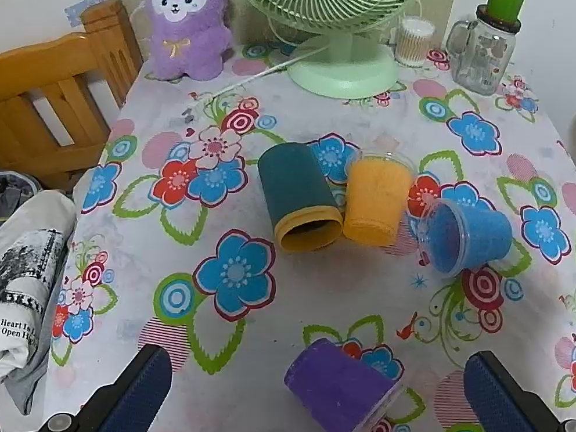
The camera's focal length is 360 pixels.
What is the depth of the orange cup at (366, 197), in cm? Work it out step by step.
Physical span ≈ 5.9 cm
Opposite edges: (346, 196), (405, 201)
Span in pixels = √((405 - 346)² + (201 - 196)²) = 59 px
Distance from the camera = focal length · physical span / span in pixels = 360 · 5.9 / 59 = 36.0 cm
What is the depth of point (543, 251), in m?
0.37
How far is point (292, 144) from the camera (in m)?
0.37
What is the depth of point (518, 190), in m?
0.42
